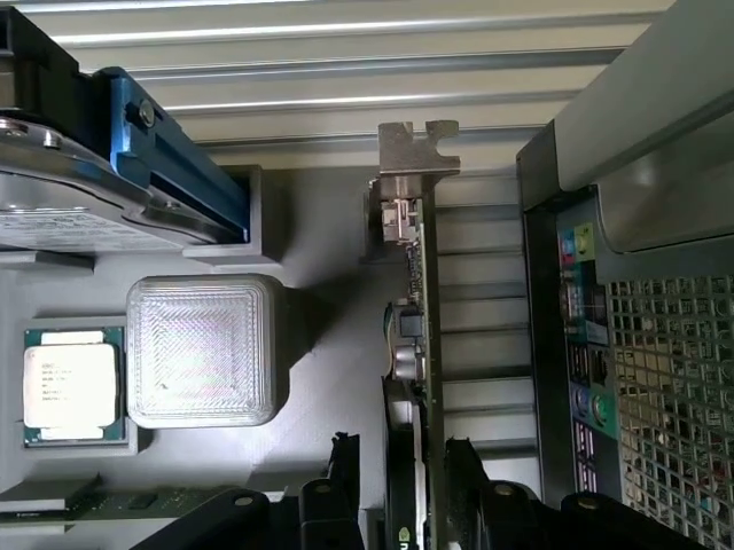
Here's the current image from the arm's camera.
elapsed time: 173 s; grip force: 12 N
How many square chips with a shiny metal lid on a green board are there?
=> Just one
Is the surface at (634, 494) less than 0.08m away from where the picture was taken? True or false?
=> False
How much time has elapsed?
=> The elapsed time is 173 s.
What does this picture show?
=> A gripper is at a circuit card with a metal bracket, with a processor chip, a drive with a blue rail and a computer case with coloured ports around it.
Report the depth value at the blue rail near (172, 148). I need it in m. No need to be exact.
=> 0.12m
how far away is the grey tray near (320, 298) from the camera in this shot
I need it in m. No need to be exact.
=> 0.22m
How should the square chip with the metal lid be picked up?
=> Hold it gently by its edges and avoid touching the contacts underneath.
